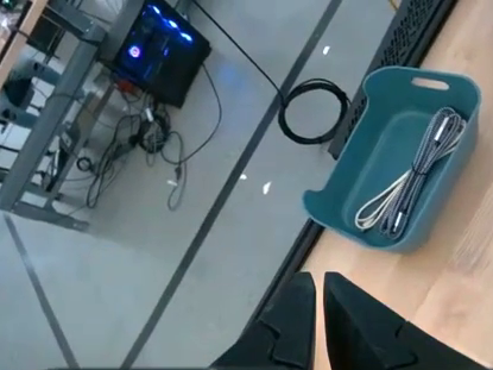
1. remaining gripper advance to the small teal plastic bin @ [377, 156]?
41.0 centimetres
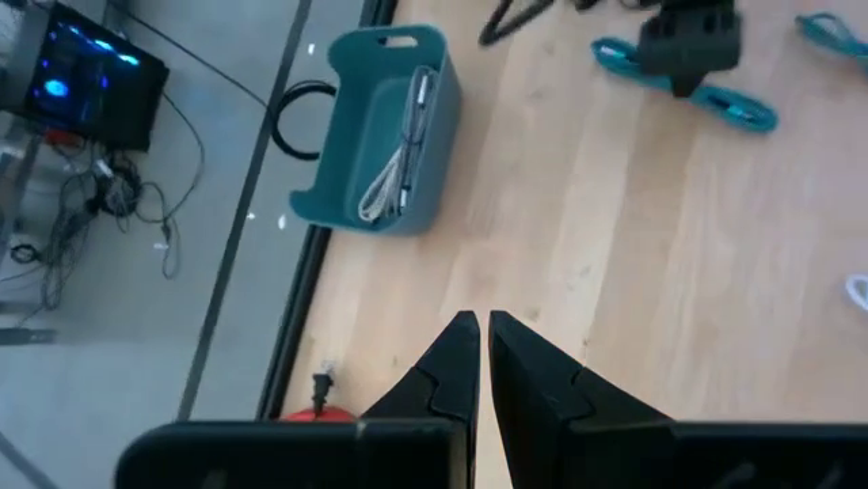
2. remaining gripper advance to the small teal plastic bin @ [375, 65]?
42.7 centimetres
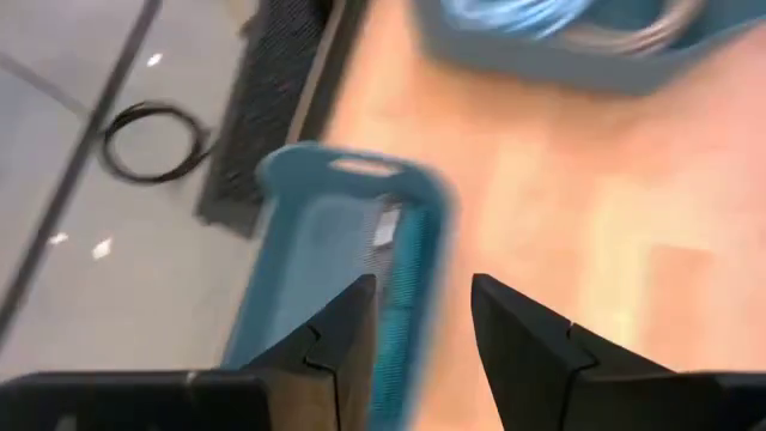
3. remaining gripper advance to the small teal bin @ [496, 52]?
26.2 centimetres
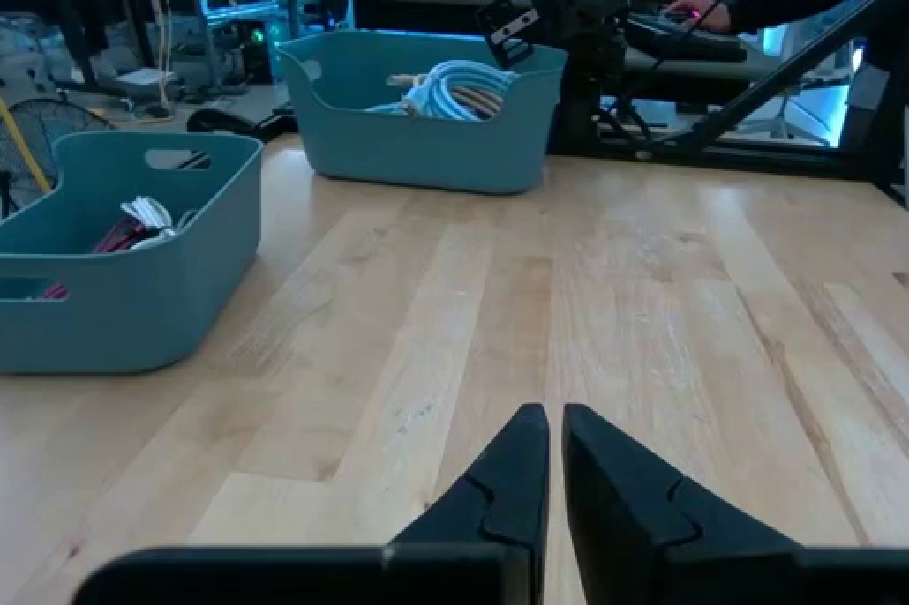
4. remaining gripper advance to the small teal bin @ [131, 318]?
18.2 centimetres
